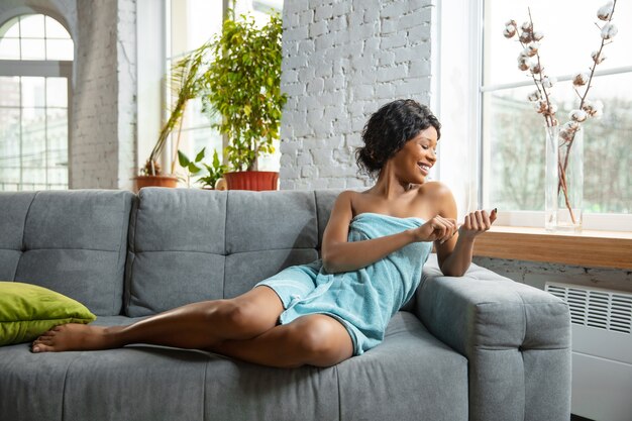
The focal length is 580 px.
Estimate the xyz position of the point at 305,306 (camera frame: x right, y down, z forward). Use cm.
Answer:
(-3, 26, 158)

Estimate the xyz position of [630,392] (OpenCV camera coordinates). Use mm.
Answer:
(1057, 611, 1956)

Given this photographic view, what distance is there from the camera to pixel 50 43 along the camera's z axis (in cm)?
563

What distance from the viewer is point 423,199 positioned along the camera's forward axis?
1879 mm

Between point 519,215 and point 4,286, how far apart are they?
2083 millimetres

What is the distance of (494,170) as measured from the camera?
280 cm

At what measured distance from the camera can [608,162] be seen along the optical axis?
236 centimetres

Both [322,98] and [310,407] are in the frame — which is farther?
[322,98]

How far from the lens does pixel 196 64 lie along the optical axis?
4.30 metres

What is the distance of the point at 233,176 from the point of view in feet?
11.5

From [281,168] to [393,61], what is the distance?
0.96 m

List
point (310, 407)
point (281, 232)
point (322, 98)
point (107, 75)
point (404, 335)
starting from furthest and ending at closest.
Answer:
1. point (107, 75)
2. point (322, 98)
3. point (281, 232)
4. point (404, 335)
5. point (310, 407)

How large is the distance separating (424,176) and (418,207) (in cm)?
10

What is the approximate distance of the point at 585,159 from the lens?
242cm

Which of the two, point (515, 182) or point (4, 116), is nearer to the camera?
point (515, 182)

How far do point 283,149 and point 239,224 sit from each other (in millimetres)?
1435

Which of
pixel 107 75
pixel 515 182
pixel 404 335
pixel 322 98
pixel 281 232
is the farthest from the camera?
pixel 107 75

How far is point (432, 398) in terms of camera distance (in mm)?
1443

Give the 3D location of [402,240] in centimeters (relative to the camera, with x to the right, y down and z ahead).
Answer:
(25, 9, 167)

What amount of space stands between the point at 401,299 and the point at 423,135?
1.73 feet

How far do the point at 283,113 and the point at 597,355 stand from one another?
2111 mm

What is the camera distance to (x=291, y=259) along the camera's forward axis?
6.64 feet

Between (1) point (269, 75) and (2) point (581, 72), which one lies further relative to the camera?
(1) point (269, 75)
